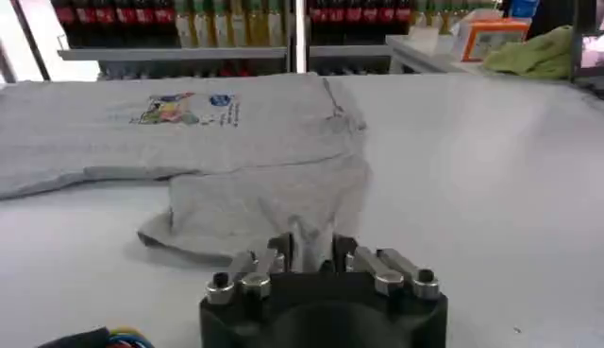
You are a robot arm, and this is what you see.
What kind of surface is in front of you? A smooth white tabletop
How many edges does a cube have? Twelve
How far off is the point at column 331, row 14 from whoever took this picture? Close to 127.6 centimetres.
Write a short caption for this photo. A robot gripper pinches the edge of a grey T-shirt spread on a white table.
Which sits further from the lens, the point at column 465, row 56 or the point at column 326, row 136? The point at column 465, row 56 is deeper.
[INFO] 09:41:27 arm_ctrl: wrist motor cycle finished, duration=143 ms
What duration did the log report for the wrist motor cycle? 143 ms
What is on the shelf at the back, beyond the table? Rows of drink bottles
